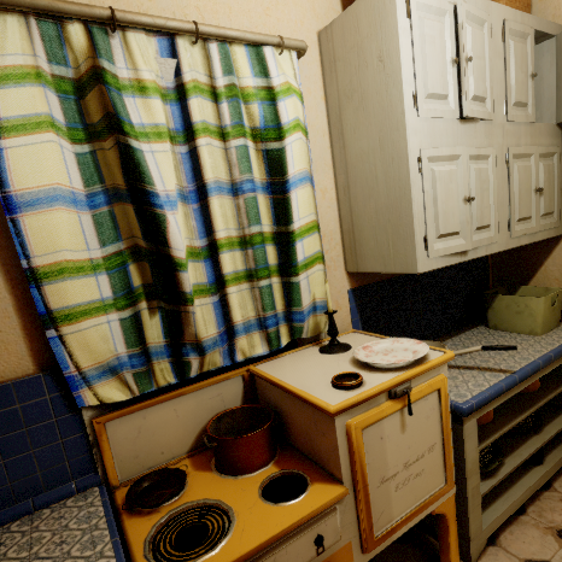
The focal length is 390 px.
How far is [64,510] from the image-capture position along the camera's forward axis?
1.28 meters

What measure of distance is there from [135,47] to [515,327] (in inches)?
91.8

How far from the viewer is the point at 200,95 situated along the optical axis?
4.94ft

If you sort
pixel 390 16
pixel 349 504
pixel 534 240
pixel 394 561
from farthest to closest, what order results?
pixel 534 240 → pixel 394 561 → pixel 390 16 → pixel 349 504

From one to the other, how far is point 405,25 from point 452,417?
157 centimetres

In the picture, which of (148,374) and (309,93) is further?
(309,93)

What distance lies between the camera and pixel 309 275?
174 cm

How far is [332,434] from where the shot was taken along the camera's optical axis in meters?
1.21

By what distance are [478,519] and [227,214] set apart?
1745 mm

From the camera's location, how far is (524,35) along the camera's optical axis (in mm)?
1887

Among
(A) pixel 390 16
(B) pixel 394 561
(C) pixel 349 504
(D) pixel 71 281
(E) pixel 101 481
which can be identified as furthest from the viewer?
(B) pixel 394 561

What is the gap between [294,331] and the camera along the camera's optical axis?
5.82ft

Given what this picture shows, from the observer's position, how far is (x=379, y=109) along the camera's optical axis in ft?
5.30

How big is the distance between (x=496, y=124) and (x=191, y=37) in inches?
54.6

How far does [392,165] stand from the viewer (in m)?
1.61

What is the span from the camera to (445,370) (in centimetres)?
146

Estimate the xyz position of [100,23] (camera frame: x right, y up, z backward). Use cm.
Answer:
(-58, 83, -134)

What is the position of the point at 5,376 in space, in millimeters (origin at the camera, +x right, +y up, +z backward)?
(-889, -316, -1295)

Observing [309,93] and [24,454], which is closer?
[24,454]

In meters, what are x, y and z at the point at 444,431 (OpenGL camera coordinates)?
(0.64, -0.59, -1.44)

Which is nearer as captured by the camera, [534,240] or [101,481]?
[101,481]

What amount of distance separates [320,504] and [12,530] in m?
0.97

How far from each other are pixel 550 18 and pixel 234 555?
2.96 metres
